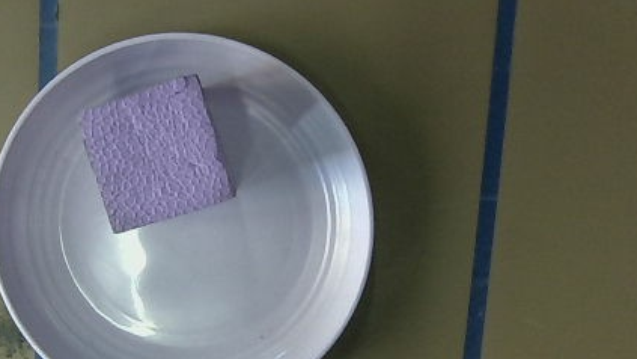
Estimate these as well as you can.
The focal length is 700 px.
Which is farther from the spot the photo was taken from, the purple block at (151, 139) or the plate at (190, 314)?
the plate
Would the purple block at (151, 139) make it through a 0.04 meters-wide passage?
no
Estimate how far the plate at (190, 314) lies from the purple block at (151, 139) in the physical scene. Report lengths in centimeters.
approx. 10.6 centimeters
